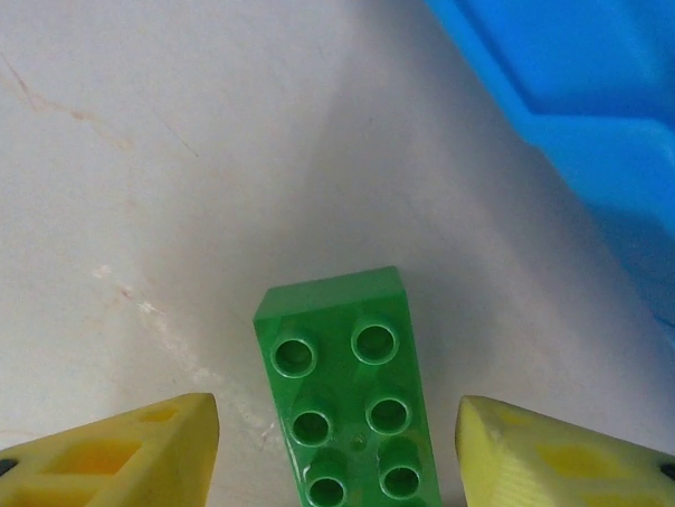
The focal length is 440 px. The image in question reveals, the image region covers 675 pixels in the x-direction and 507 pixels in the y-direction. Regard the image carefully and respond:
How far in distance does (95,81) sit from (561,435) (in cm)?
11.6

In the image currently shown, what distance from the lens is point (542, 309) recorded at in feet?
0.350

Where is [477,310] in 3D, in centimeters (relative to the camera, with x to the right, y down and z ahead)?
(3.4, 1.4, 10.7)

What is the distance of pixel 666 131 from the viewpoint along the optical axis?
0.146ft

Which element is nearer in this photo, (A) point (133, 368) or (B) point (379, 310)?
(B) point (379, 310)

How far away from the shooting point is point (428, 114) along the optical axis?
96 millimetres

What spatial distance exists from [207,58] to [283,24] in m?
0.018

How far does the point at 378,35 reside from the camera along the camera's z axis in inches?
3.65

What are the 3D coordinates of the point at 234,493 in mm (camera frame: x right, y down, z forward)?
(-29, 67, 121)

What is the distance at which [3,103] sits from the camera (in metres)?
0.097

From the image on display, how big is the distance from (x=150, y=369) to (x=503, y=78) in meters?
0.104

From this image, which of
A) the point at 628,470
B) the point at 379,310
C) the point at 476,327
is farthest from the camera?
the point at 476,327

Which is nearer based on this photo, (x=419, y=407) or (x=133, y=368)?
(x=419, y=407)

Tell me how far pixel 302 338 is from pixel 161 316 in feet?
0.145

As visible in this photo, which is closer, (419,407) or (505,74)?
(505,74)

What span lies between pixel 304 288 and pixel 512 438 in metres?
0.052

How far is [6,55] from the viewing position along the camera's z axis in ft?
0.311

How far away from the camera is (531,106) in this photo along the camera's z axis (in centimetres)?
6.8

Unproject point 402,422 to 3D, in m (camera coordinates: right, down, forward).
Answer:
(0.013, 0.034, 0.088)

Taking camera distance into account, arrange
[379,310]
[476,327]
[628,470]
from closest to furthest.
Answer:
[628,470], [379,310], [476,327]

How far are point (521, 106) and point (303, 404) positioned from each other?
2.67 inches

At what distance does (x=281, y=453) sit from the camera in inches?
4.63

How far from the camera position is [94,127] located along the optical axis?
0.322 ft
